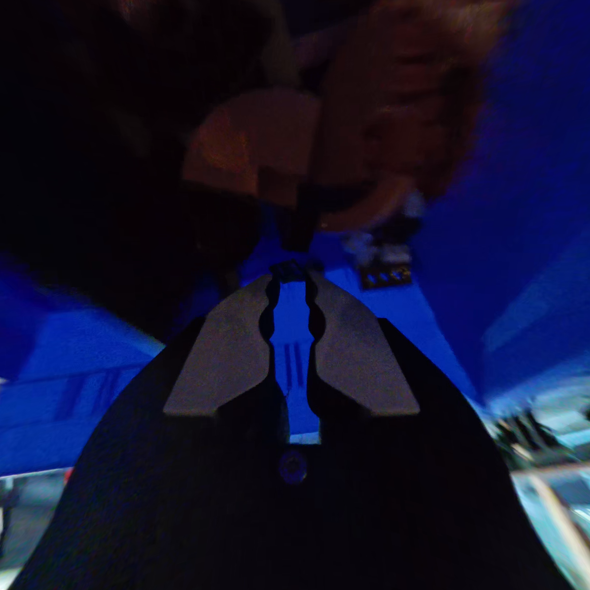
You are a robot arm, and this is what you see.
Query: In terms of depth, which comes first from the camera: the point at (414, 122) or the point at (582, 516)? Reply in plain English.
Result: The point at (414, 122).
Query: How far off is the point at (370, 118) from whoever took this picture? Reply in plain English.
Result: It's about 77 mm away.
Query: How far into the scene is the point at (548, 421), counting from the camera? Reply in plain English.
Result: Around 2359 mm.
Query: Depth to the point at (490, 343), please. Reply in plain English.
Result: About 112 mm.
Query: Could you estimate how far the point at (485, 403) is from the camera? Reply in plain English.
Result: The point at (485, 403) sits about 123 mm away.
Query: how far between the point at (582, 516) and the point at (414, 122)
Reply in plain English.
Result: Close to 4744 mm.
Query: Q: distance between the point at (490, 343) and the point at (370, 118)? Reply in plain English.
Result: Somewhere around 106 mm.
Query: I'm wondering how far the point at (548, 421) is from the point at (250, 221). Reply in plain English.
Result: About 3527 mm apart.
